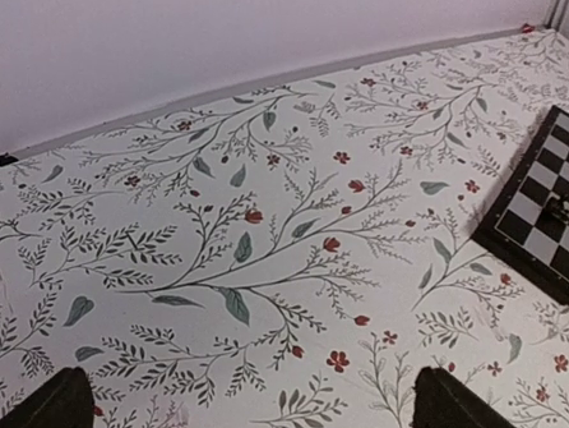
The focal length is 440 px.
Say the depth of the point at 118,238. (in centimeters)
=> 37.0
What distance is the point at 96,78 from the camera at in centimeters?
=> 43.7
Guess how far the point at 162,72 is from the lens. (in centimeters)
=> 47.2
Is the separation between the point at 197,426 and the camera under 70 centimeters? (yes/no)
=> yes
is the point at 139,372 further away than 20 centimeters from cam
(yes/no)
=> yes
